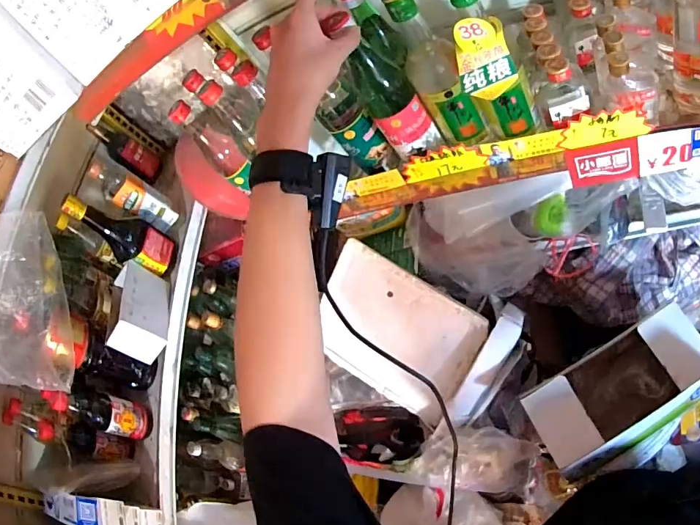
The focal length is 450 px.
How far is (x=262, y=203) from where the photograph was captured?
1.197ft

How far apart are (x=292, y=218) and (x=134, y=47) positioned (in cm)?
29.2

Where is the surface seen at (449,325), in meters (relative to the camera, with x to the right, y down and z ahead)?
(0.175, 0.112, 0.782)

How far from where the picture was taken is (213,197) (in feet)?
3.166

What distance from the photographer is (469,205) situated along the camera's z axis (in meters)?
0.712

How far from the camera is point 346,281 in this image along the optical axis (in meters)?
0.884

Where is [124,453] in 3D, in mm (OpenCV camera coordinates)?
(-480, 361, 766)

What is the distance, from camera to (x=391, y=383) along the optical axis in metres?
0.879

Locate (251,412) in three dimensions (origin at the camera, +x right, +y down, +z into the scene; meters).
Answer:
(-0.082, 0.114, 0.337)

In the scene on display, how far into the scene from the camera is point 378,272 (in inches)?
33.25

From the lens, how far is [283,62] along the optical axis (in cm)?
37.7

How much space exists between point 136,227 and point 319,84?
63.6 centimetres

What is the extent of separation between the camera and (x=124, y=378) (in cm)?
79.8

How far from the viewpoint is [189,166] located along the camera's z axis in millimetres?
970
